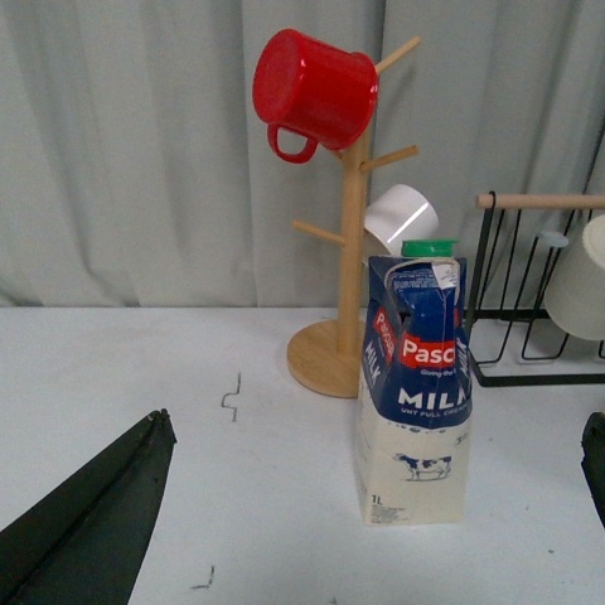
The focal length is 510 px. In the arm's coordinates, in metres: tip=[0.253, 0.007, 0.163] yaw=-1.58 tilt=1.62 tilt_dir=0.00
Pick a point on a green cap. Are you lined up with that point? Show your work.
Green cap: pixel (414, 248)
Where the gripper would land if it went straight down: below the image
Offset right in the image: about 0.046 m
Offset up in the image: about 0.198 m
Image right, in the arm's axes = (cos(yaw), sin(yaw)) = (cos(-1.58), sin(-1.58)) = (-0.009, -1.000)
Image up, in the arm's axes = (-sin(yaw), cos(yaw)) = (1.000, -0.009)
Move = offset right * image right + offset up * image up = 0.046 * (-0.009, -1.000) + 0.198 * (1.000, -0.009) = (0.198, -0.048) m
New position = tip + move = (0.253, 0.007) + (0.198, -0.048) = (0.451, -0.041) m
Distance to move = sqrt(0.198^2 + (-0.048)^2) = 0.204 m
Lined up (within 0.02 m)? 0.204 >= 0.02, so no
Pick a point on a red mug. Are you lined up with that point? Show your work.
Red mug: pixel (315, 91)
Where the gripper would land if it went straight down: below the image
Offset right in the image: about -0.016 m
Offset up in the image: about 0.292 m
Image right, in the arm's axes = (cos(yaw), sin(yaw)) = (cos(-1.58), sin(-1.58)) = (-0.009, -1.000)
Image up, in the arm's axes = (-sin(yaw), cos(yaw)) = (1.000, -0.009)
Move = offset right * image right + offset up * image up = -0.016 * (-0.009, -1.000) + 0.292 * (1.000, -0.009) = (0.292, 0.013) m
New position = tip + move = (0.253, 0.007) + (0.292, 0.013) = (0.545, 0.020) m
Distance to move = sqrt(0.292^2 + 0.013^2) = 0.292 m
Lined up (within 0.02 m)? 0.292 >= 0.02, so no
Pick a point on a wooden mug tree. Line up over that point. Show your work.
Wooden mug tree: pixel (324, 352)
Where the gripper would land if it went straight down: below the image
Offset right in the image: about 0.001 m
Offset up in the image: about 0.369 m
Image right, in the arm's axes = (cos(yaw), sin(yaw)) = (cos(-1.58), sin(-1.58)) = (-0.009, -1.000)
Image up, in the arm's axes = (-sin(yaw), cos(yaw)) = (1.000, -0.009)
Move = offset right * image right + offset up * image up = 0.001 * (-0.009, -1.000) + 0.369 * (1.000, -0.009) = (0.369, -0.004) m
New position = tip + move = (0.253, 0.007) + (0.369, -0.004) = (0.622, 0.003) m
Distance to move = sqrt(0.369^2 + (-0.004)^2) = 0.369 m
Lined up before the move (within 0.02 m)? 0.369 >= 0.02, so no
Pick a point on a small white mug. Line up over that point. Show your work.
Small white mug: pixel (402, 214)
Where the gripper would land if it went straight down: below the image
Offset right in the image: about 0.068 m
Offset up in the image: about 0.378 m
Image right, in the arm's axes = (cos(yaw), sin(yaw)) = (cos(-1.58), sin(-1.58)) = (-0.009, -1.000)
Image up, in the arm's axes = (-sin(yaw), cos(yaw)) = (1.000, -0.009)
Move = offset right * image right + offset up * image up = 0.068 * (-0.009, -1.000) + 0.378 * (1.000, -0.009) = (0.377, -0.071) m
New position = tip + move = (0.253, 0.007) + (0.377, -0.071) = (0.630, -0.064) m
Distance to move = sqrt(0.377^2 + (-0.071)^2) = 0.384 m
Lined up before the move (within 0.02 m)? 0.384 >= 0.02, so no
